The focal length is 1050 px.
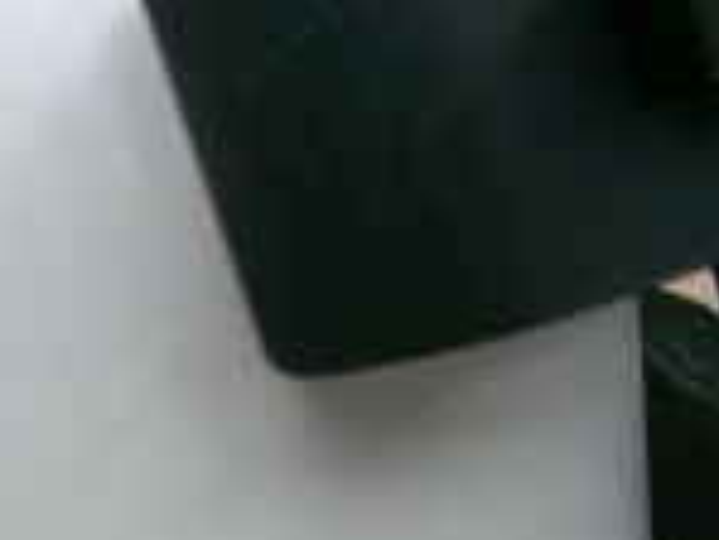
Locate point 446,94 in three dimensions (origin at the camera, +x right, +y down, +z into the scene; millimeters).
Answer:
(3, -7, 46)

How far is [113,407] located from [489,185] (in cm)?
2.4

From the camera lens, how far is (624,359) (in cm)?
7.2

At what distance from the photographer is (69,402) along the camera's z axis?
2.26 inches

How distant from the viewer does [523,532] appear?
0.065m

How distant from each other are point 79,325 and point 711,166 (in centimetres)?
3.2

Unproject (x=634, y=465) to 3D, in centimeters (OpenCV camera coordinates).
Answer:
(1.7, 1.3, 7.4)

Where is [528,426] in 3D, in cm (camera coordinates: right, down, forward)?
(0.9, 0.9, 6.4)

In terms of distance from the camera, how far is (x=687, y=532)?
8.0 cm

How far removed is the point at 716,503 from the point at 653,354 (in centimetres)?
1.1

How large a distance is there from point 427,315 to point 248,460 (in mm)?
15

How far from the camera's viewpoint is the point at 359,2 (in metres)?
0.045

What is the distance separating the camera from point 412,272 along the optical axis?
49mm

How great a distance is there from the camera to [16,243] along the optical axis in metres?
0.058

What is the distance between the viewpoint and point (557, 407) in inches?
2.60

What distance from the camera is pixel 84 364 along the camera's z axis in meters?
0.057
